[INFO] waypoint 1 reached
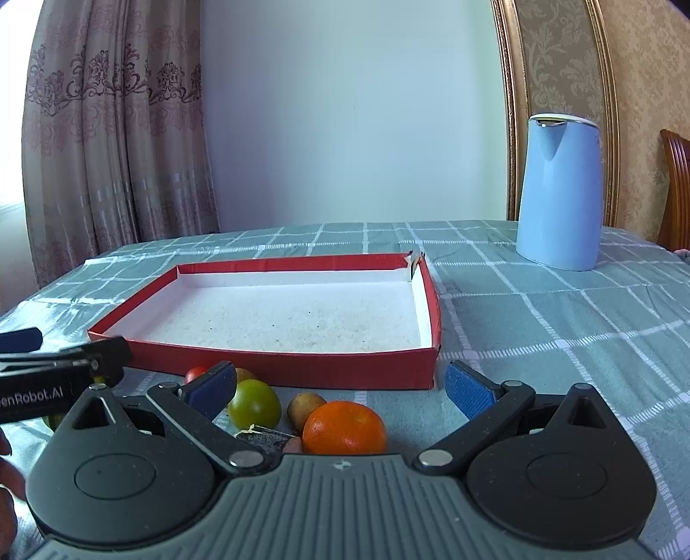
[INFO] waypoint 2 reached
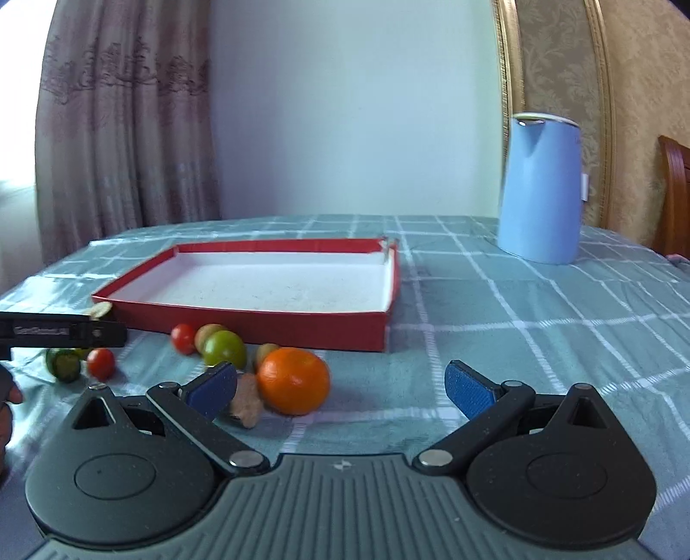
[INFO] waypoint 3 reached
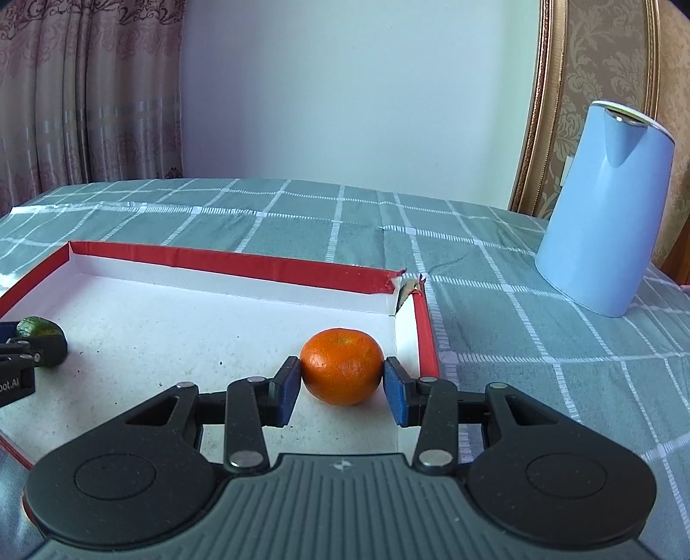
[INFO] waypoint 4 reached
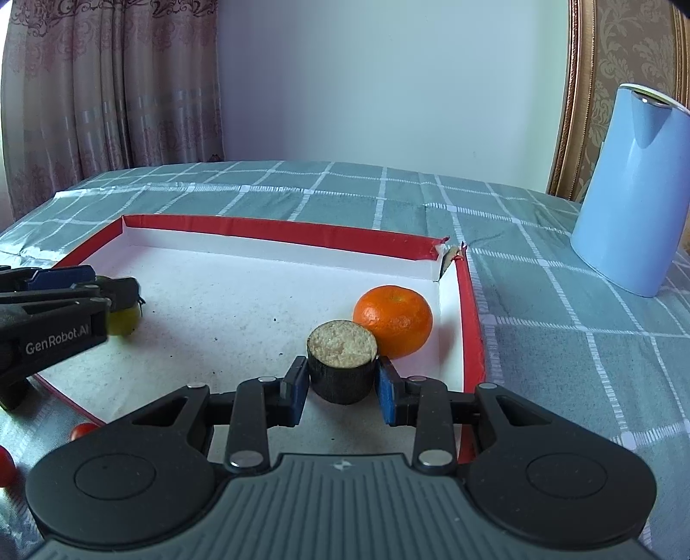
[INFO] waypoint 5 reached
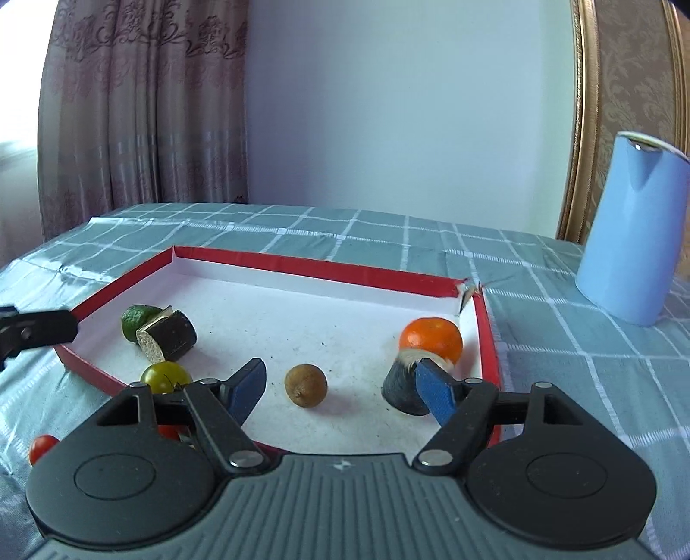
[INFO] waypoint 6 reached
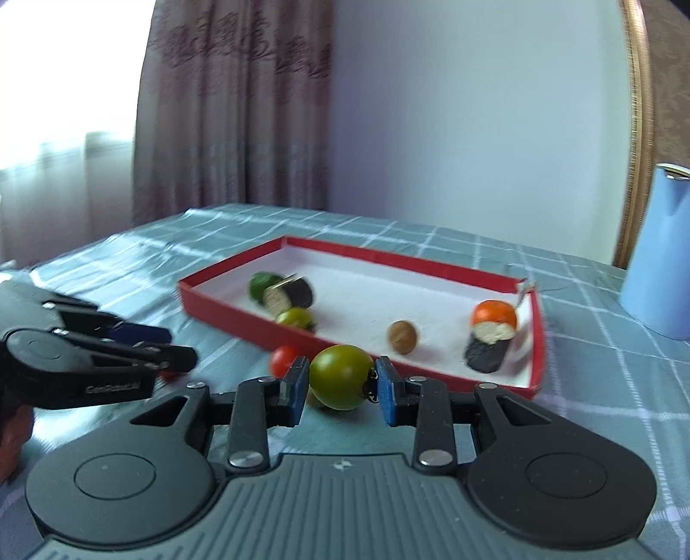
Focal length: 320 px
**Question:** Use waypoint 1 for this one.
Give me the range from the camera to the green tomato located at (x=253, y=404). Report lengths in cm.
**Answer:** 17.0 cm

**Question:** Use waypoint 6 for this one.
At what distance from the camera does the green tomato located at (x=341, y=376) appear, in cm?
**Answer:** 13.3 cm

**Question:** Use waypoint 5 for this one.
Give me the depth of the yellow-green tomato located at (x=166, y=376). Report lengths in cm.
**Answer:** 16.1 cm

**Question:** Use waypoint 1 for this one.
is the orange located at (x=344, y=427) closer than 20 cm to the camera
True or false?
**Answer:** true

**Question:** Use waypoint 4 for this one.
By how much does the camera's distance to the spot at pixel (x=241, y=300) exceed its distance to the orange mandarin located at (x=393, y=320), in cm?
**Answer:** 5.3 cm

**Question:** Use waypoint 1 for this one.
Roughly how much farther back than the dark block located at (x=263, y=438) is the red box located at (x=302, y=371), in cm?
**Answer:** 6.5 cm

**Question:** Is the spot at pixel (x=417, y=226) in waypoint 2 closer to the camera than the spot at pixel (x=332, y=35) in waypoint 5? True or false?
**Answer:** true

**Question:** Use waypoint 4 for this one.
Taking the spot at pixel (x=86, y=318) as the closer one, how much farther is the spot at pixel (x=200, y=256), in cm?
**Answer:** 17.4 cm

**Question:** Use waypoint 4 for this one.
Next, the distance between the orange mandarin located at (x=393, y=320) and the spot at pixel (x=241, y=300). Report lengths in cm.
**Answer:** 11.1 cm

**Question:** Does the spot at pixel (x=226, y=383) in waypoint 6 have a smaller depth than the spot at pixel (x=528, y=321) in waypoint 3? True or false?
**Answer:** true

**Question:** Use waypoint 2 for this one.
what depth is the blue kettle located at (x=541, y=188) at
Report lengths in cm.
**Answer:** 39.6 cm

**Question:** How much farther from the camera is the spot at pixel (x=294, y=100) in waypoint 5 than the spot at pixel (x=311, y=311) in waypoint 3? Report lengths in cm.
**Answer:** 84.3 cm

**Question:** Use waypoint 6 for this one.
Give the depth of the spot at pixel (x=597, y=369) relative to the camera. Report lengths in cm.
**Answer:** 22.2 cm

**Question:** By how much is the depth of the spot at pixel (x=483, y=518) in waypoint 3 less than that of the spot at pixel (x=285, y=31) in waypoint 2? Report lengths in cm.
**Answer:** 96.6 cm

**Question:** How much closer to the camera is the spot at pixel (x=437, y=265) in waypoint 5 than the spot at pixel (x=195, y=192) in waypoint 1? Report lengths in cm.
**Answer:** 91.8 cm

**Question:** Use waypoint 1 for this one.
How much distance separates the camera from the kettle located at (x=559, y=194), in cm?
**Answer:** 37.2 cm

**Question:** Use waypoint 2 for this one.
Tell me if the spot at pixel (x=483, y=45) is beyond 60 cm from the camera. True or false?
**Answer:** true

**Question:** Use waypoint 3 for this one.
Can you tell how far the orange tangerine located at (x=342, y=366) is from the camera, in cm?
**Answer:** 13.3 cm

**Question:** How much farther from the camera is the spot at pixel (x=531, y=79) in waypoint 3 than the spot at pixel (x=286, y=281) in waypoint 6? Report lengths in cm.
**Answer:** 35.3 cm

